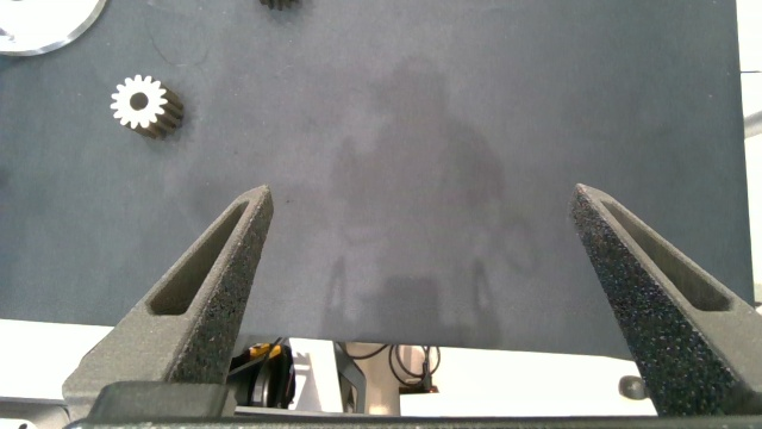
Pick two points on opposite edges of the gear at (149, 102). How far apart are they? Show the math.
Real size ~ 4.0 cm
Edges: (136, 130), (160, 82)
Size in the image = sqrt((160 - 136)**2 + (130 - 82)**2) = 54 px
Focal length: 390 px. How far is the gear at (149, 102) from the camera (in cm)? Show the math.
Depth = focal length * real size / size in the image = 390 * 4.0 / 54 = 28.9 cm
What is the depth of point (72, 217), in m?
0.304
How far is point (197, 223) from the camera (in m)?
0.302
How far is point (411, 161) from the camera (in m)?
0.306
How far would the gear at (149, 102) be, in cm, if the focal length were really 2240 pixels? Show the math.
Depth = focal length * real size / size in the image = 2240 * 4.0 / 54 = 165.9 cm
